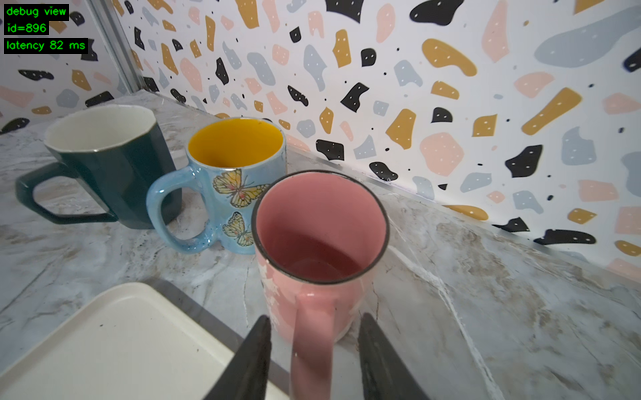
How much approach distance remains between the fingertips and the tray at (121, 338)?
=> 5.8 cm
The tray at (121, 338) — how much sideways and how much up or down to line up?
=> left 16.0 cm, then down 9.5 cm
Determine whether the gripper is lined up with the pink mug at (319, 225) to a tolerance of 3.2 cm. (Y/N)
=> Y
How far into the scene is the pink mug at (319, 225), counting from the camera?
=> 18.9 cm
